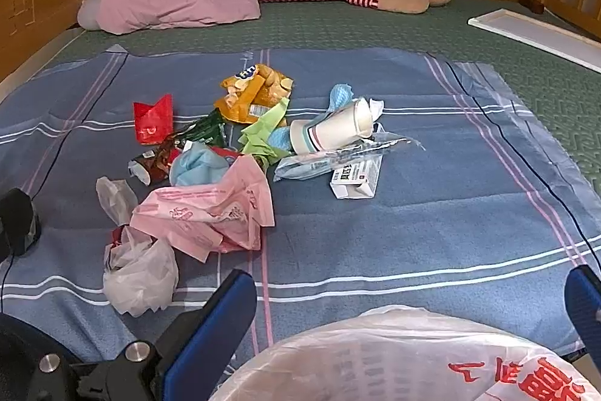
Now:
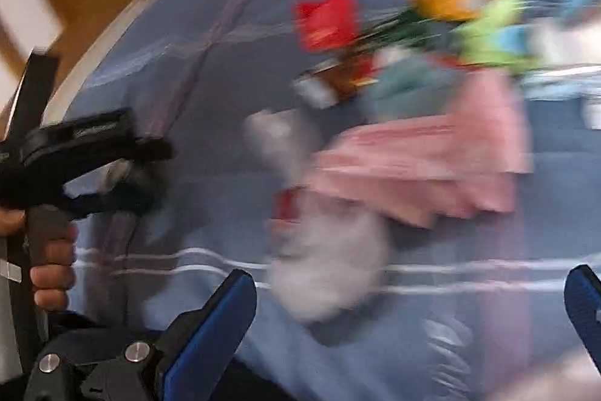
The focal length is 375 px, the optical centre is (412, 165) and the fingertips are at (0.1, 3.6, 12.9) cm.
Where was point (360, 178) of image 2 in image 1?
[158, 219]
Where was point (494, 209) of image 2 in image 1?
[246, 248]
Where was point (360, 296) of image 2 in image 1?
[160, 300]
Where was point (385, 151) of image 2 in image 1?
[174, 203]
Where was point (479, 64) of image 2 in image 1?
[247, 154]
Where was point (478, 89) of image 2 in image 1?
[238, 168]
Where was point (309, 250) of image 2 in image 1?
[127, 262]
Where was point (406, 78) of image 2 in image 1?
[192, 159]
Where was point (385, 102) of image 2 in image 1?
[180, 175]
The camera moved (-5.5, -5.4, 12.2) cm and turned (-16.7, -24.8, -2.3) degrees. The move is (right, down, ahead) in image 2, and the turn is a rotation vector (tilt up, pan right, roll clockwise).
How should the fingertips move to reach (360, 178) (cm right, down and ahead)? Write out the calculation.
In image 1: (158, 219)
Lens distortion: too large to triangulate
Estimated depth ~ 20.3 cm
Right of the camera = (x - centre x) * depth / focal length = (360 - 412) * 20.3 / 375 = -2.8 cm
Down from the camera = (y - centre y) * depth / focal length = (178 - 165) * 20.3 / 375 = 0.7 cm
Offset = (right, down, depth) - fingertips = (-2.8, 0.7, 20.3) - (0.1, 3.6, 12.9) = (-2.9, -2.9, 7.4) cm
If I closed now, would that point be between the fingertips? no
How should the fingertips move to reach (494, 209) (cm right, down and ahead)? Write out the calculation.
In image 1: (246, 248)
Lens distortion: too large to triangulate
Estimated depth ~ 23.0 cm
Right of the camera ~ 5.2 cm
Down from the camera ~ 2.8 cm
Offset = (right, down, depth) - fingertips = (5.2, 2.8, 23.0) - (0.1, 3.6, 12.9) = (5.1, -0.8, 10.1) cm
If I closed now, would that point be between the fingertips? no
